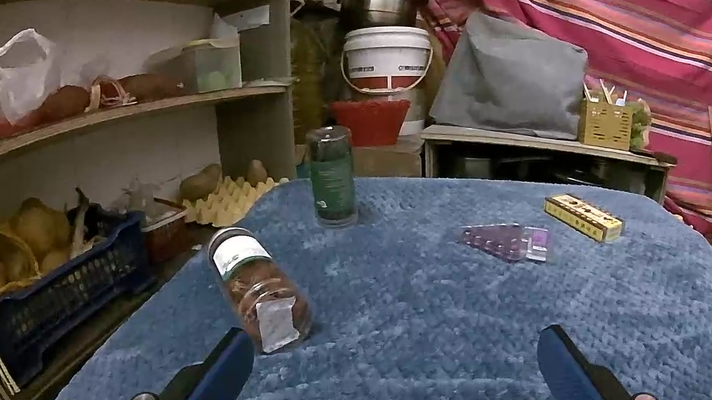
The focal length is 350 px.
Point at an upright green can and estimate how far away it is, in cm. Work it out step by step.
Pixel: (332, 175)
Edge pixels: (309, 177), (353, 174)
Apparent size = √((353 − 309)² + (177 − 174)²) = 44 px
True size ≈ 5.7 cm
Depth = focal length × true size ÷ apparent size = 350 × 5.7 ÷ 44 = 45.3 cm
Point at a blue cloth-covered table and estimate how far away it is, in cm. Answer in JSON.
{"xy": [422, 381], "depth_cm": 21.7}
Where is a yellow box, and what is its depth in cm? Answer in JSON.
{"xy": [583, 217], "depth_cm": 43.5}
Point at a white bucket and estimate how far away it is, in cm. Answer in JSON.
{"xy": [385, 58], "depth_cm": 103.0}
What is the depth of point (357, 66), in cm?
107.7
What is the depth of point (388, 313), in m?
0.291
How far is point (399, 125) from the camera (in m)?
0.978
